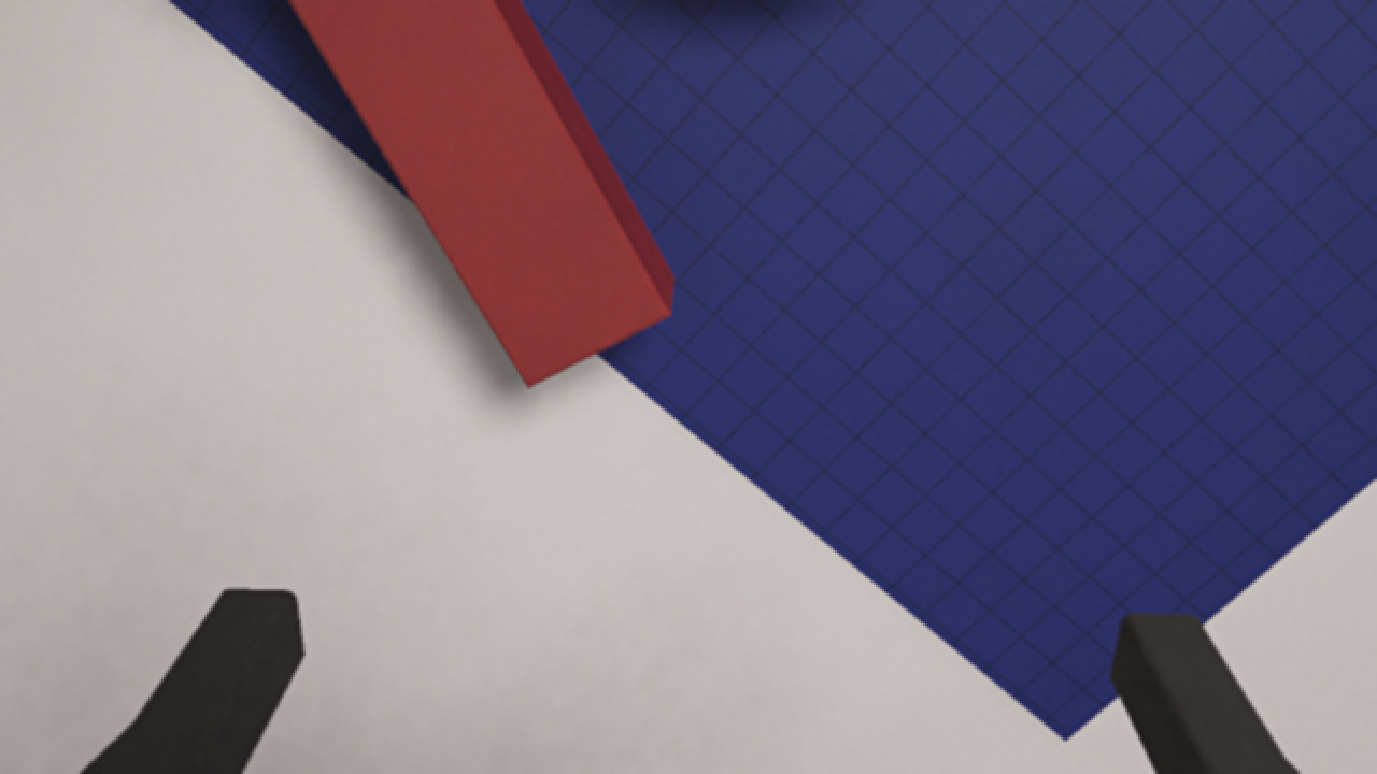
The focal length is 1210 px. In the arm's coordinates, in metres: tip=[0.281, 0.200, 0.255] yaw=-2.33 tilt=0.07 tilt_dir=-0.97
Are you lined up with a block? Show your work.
Block: at (500, 170)
Where the gripper would land: (704, 274)
Offset right in the picture: about -0.044 m
Offset up in the picture: about 0.032 m
Picture right, in the arm's axes = (cos(yaw), sin(yaw)) = (cos(-2.33), sin(-2.33)) = (-0.688, -0.725)
Picture up, in the arm's axes = (-sin(yaw), cos(yaw)) = (0.725, -0.688)
Move = offset right * picture right + offset up * picture up = -0.044 * (-0.688, -0.725) + 0.032 * (0.725, -0.688) = (0.053, 0.010) m
New position = tip + move = (0.281, 0.200) + (0.053, 0.010) = (0.334, 0.210) m
Distance to move = sqrt(0.053^2 + 0.010^2) = 0.054 m
Lined up (within 0.02 m)? 0.054 >= 0.02, so no
